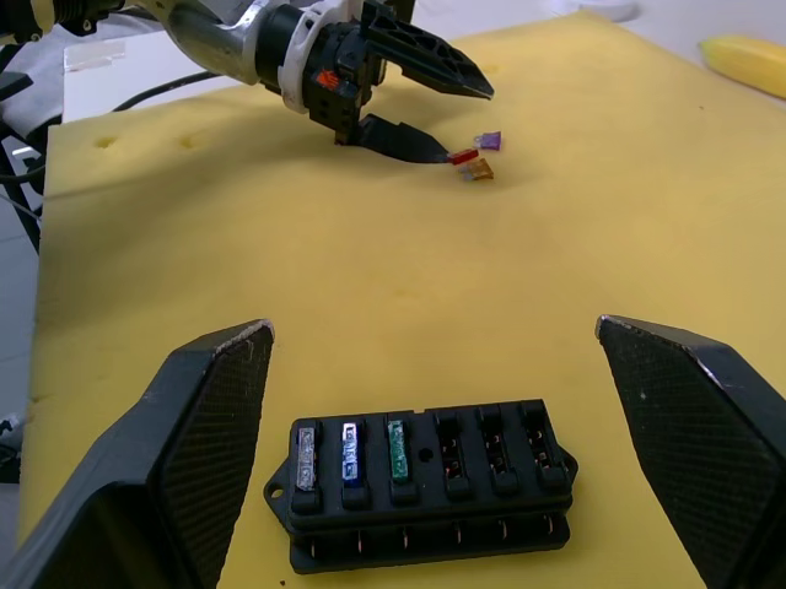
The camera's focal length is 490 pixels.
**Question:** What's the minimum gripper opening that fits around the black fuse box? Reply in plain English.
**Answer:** 4.9cm wide.

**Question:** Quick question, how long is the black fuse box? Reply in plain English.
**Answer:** It's 11.3cm long.

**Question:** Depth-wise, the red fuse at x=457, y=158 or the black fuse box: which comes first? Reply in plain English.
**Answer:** The black fuse box, I think.

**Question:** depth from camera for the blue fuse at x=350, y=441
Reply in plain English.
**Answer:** 16.6cm.

